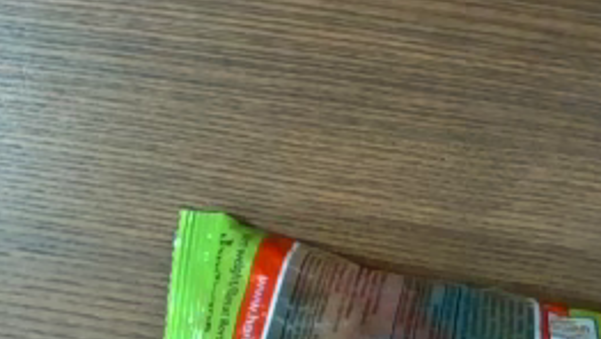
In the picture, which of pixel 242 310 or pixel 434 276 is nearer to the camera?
pixel 242 310

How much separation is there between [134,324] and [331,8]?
10.8 centimetres

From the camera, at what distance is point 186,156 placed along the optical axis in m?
0.215

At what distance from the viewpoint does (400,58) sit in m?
0.211

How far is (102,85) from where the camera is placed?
217 mm

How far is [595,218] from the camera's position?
206 millimetres

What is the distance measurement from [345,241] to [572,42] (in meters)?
0.085

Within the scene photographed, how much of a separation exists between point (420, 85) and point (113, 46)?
0.293 feet

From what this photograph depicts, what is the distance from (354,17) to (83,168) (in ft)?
0.294

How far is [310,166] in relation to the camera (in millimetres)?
213

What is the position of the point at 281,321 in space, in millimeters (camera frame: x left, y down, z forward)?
(5, 38, 184)

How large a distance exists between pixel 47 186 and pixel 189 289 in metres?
0.055

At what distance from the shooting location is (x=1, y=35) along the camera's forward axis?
0.721 ft

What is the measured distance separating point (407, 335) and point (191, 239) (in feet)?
0.216

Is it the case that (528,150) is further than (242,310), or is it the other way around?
(528,150)

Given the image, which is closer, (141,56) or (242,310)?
(242,310)

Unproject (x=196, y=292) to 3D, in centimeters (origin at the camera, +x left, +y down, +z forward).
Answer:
(2.8, 3.3, 19.9)

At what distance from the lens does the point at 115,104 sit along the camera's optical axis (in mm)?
217

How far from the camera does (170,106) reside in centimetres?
21.6

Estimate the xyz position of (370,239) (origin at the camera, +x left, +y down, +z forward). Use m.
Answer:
(-0.020, 0.020, 0.211)

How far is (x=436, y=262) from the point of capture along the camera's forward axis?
0.210m
